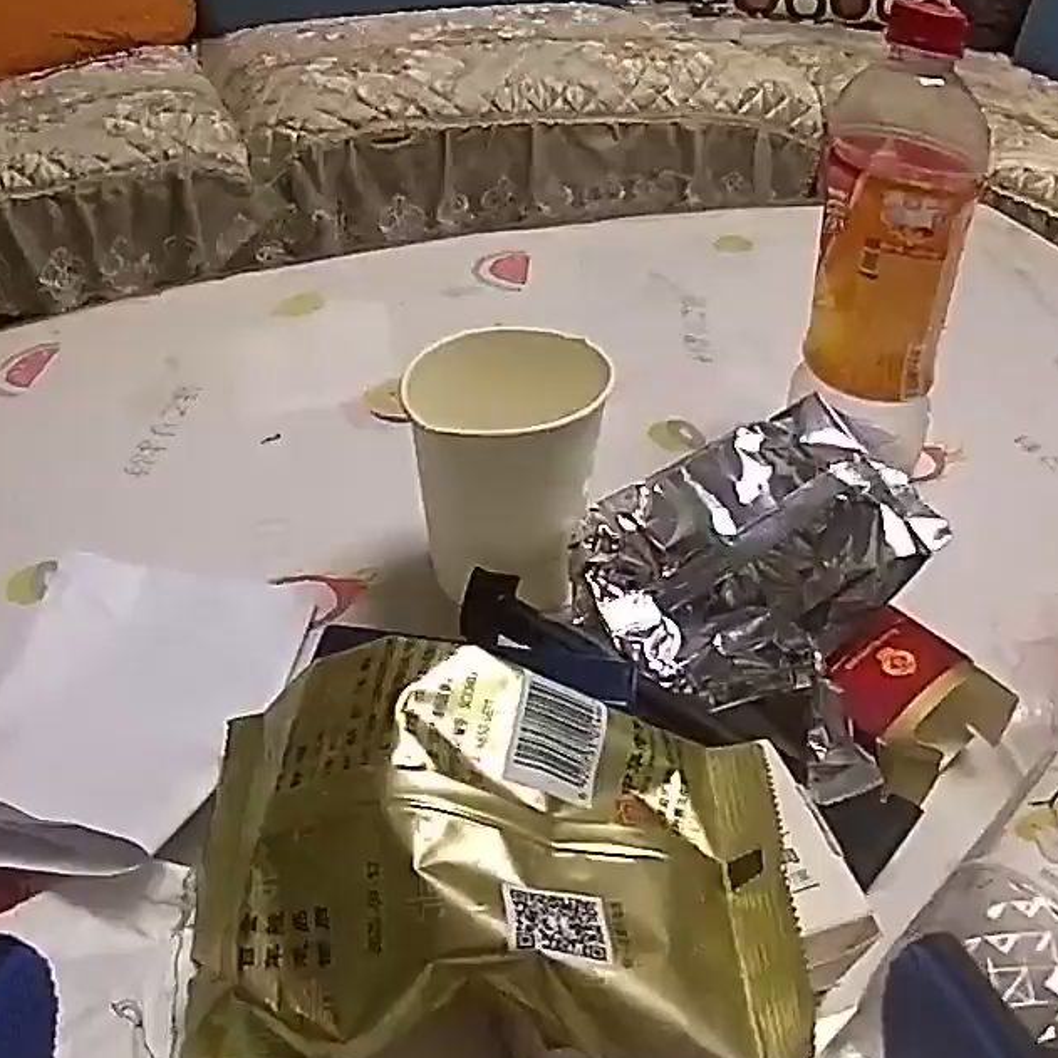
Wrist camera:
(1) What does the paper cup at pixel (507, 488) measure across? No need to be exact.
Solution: 6 centimetres
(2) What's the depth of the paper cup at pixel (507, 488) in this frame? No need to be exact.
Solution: 33 centimetres
